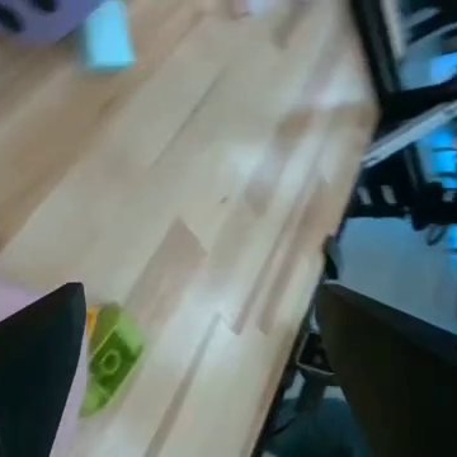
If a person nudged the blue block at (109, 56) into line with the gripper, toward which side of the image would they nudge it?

right

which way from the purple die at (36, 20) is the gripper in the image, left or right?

right

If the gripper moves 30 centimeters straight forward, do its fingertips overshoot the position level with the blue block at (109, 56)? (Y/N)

Y

